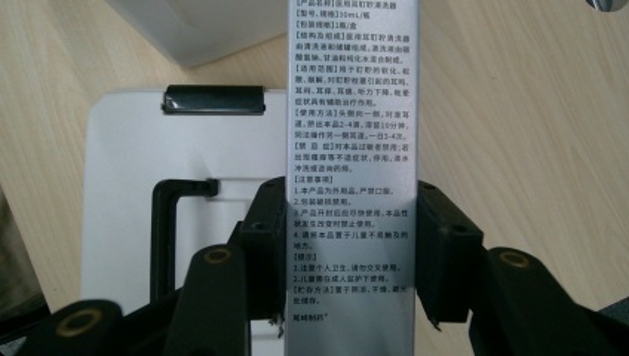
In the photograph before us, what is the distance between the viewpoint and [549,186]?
0.876 ft

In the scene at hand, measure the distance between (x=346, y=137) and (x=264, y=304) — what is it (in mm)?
47

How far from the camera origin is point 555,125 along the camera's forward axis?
270mm

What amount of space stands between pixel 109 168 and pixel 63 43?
11.3cm

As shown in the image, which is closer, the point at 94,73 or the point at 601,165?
the point at 94,73

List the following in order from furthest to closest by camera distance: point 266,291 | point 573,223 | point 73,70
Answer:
point 573,223 > point 73,70 > point 266,291

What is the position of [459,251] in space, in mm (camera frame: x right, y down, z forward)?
(32, 16, 71)

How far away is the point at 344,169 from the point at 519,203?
242 mm

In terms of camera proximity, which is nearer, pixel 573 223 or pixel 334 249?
pixel 334 249

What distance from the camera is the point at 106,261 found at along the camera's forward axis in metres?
0.214

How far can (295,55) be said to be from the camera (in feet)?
0.285

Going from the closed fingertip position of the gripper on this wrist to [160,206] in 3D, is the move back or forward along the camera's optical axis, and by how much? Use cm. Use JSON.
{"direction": "forward", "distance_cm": 6.6}

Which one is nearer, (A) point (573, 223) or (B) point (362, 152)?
(B) point (362, 152)

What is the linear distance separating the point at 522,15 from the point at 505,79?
59 mm

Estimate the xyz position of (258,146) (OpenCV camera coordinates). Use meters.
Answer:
(-0.038, -0.023, 0.224)

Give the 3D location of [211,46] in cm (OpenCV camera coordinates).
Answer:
(-7.1, -9.2, 22.3)

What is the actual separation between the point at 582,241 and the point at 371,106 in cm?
28.4

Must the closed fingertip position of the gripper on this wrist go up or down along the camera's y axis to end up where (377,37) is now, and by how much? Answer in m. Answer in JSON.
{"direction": "up", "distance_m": 0.047}

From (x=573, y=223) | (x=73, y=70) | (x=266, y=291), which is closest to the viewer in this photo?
(x=266, y=291)

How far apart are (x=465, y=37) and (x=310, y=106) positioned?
0.242 metres

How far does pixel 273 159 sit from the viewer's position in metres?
0.224

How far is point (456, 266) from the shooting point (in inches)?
2.85

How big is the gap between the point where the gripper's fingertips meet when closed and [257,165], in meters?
0.122

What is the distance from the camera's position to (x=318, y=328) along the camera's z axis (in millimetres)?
84

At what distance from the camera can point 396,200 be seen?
8.8 centimetres

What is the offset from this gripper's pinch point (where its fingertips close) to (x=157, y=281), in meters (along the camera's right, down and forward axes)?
(-0.094, 0.048, 0.063)

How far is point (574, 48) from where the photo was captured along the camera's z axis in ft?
0.900
